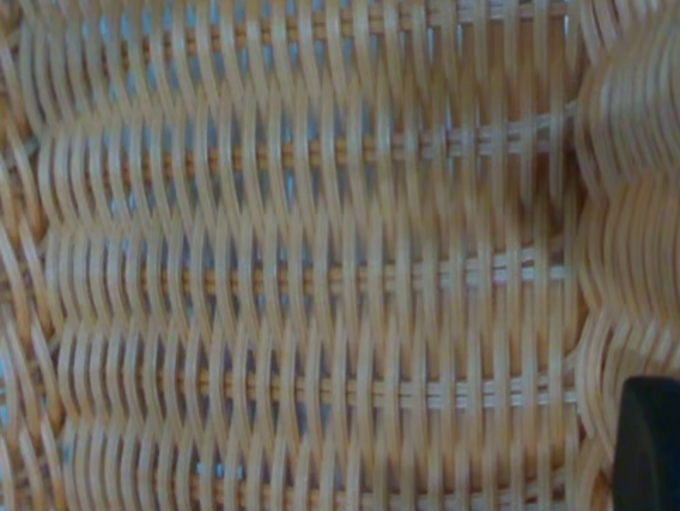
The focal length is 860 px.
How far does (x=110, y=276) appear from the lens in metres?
0.185

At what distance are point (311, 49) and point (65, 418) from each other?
99mm

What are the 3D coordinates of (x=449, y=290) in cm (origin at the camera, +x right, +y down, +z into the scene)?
(2.1, 0.7, 16.3)

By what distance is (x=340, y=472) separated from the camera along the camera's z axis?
0.578ft

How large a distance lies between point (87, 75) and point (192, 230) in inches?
1.53

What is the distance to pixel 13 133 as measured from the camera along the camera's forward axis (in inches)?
7.41

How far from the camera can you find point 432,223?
6.36 inches

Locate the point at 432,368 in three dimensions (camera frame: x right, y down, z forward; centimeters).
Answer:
(1.8, 2.2, 16.8)

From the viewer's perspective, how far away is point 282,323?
175mm

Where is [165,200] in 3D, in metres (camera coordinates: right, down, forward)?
(-0.035, -0.011, 0.177)

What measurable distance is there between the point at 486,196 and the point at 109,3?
8.5 cm

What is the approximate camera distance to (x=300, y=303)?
0.173 metres

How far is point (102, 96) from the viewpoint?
181mm

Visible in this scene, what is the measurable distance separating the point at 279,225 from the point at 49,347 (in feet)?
0.205

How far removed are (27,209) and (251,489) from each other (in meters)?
0.077

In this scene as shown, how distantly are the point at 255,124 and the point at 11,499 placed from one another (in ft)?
0.345

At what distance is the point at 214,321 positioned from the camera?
18.0 centimetres

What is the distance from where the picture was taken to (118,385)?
7.40 inches
